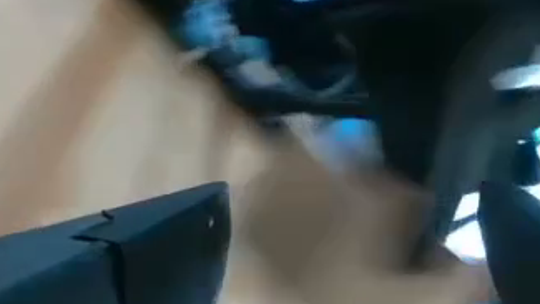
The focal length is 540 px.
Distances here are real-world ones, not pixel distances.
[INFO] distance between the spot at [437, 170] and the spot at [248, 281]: 291 millimeters
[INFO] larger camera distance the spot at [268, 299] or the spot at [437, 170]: the spot at [268, 299]
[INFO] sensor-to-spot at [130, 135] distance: 390 millimeters
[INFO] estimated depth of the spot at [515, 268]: 90 millimeters
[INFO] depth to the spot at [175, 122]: 459 millimeters
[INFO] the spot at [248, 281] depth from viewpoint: 423 millimeters
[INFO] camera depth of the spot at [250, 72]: 607 millimeters
